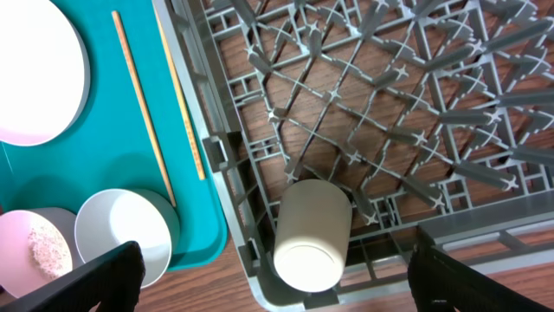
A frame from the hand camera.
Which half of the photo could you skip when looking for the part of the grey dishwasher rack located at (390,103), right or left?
Left
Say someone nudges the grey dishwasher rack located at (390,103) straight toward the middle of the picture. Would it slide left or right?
Left
